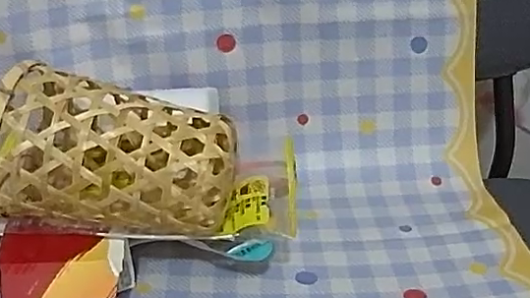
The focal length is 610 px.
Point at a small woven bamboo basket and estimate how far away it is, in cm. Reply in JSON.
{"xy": [80, 150], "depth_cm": 29.8}
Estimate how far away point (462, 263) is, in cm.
42.6
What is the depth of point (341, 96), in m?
0.51
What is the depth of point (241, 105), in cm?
49.5
